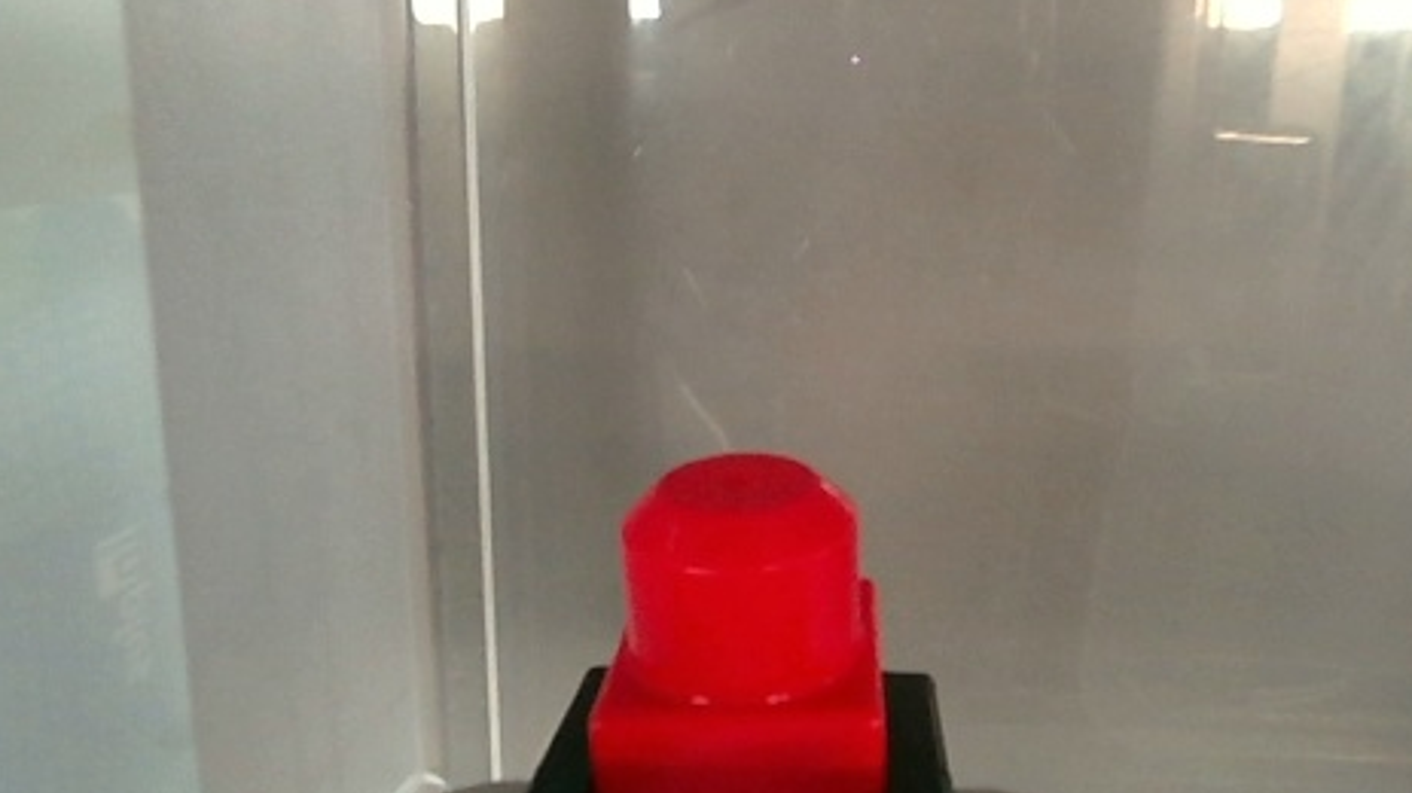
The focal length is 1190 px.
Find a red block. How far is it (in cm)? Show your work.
Location: (742, 721)
Opposite edges: (593, 725), (882, 725)
Size in pixels = 882 − 593 = 289 px
Real size ≈ 3.0 cm
Distance = focal length × real size ÷ size in pixels = 1190 × 3.0 ÷ 289 = 12.4 cm
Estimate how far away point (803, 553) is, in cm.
12.5
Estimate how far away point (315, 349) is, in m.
0.232
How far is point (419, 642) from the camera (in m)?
0.246
